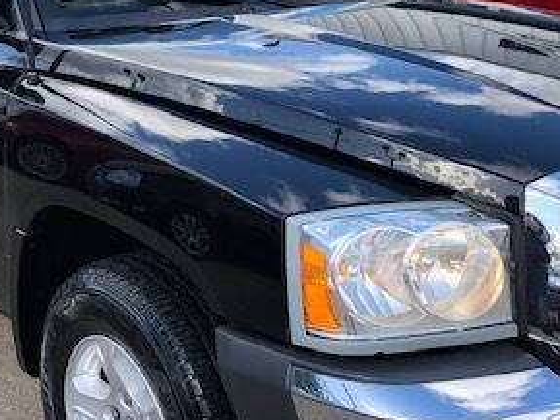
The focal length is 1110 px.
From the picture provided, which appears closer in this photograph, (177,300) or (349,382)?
(349,382)

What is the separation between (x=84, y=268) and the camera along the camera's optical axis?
269 cm

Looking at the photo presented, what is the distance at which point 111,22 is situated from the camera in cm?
301

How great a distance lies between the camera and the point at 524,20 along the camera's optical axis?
3.26m

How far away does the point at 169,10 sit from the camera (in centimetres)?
312

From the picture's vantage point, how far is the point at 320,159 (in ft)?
7.33

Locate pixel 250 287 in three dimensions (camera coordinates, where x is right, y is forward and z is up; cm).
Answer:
(-6, 216, -15)

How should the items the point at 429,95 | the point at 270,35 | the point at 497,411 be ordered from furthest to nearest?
1. the point at 270,35
2. the point at 429,95
3. the point at 497,411

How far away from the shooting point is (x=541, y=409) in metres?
2.02

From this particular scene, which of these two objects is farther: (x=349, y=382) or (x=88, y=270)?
(x=88, y=270)

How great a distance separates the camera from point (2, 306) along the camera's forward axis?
10.4ft

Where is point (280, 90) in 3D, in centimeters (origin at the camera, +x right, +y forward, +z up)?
(0, 244, 27)

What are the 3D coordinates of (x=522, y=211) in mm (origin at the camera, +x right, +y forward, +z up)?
(454, 2074, -4)

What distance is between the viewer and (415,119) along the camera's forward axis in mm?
2290

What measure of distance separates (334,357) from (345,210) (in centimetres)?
28

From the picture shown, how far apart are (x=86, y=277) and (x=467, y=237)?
967 millimetres

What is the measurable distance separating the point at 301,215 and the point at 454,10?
4.81 feet

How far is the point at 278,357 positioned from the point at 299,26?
119 centimetres

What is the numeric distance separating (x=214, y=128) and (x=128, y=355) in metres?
0.55

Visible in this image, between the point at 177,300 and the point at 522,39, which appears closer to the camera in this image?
the point at 177,300

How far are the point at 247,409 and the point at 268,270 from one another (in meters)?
0.28

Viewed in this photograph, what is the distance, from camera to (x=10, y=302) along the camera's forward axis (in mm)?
3058

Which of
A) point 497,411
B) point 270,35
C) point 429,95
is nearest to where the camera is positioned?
point 497,411
